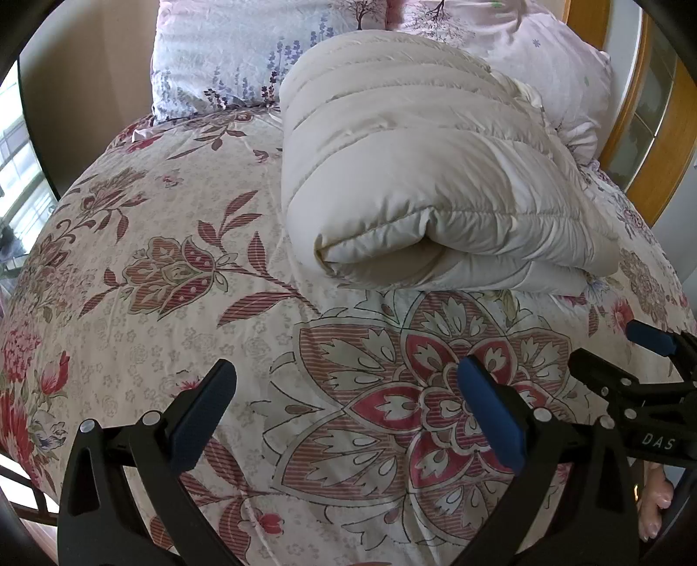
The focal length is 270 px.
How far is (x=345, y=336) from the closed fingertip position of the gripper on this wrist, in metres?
0.01

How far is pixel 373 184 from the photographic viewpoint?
3.41 inches

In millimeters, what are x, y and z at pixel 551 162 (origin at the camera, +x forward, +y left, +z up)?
(109, -117, 70)

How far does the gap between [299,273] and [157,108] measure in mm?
428

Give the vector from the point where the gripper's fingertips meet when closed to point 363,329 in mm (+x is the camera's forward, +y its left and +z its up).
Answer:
(13, -9, 10)

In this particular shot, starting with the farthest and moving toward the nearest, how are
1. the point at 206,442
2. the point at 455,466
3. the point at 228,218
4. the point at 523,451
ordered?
the point at 228,218, the point at 455,466, the point at 206,442, the point at 523,451

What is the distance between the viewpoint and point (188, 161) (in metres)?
0.24

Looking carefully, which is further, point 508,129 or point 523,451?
point 508,129

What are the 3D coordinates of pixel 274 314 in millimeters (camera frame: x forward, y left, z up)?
(145, 41, -17)

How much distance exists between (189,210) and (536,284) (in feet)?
0.87

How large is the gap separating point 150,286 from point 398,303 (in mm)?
164

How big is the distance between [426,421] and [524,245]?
0.313ft

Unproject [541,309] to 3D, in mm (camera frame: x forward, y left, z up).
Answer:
(158, -141, -19)

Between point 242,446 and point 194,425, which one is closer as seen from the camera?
point 194,425

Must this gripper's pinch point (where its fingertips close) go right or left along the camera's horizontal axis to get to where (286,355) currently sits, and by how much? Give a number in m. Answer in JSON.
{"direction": "left", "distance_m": 0.031}

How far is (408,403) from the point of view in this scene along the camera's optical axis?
4.74 inches

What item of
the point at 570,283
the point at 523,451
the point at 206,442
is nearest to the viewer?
the point at 523,451

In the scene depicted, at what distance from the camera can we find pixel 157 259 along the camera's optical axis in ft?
0.53

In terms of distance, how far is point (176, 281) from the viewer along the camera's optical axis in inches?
5.97

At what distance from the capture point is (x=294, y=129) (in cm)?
13.0

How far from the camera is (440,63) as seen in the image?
0.444 ft

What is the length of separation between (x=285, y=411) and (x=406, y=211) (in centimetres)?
10.2

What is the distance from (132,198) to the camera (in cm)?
20.4

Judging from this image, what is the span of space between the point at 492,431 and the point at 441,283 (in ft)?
0.28

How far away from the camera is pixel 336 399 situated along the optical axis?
4.75 inches

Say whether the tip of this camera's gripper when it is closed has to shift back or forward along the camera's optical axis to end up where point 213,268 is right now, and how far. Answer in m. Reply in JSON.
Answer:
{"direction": "forward", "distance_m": 0.030}

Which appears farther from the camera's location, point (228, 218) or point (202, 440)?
point (228, 218)
